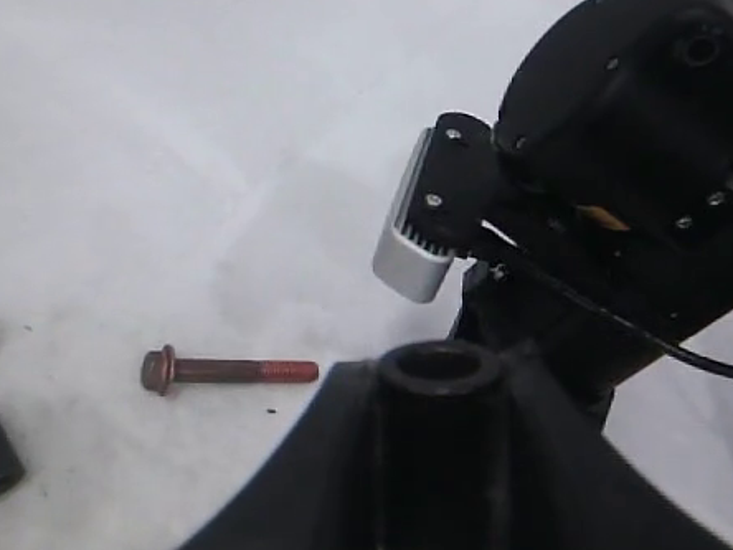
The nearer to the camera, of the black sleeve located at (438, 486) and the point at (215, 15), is the black sleeve located at (438, 486).
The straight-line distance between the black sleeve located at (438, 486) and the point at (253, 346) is 10.6 in.
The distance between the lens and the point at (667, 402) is 17.2 in.
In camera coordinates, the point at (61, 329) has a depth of 13.5 in.
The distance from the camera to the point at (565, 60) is 9.1 in.
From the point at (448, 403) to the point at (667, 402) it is 14.7 in.
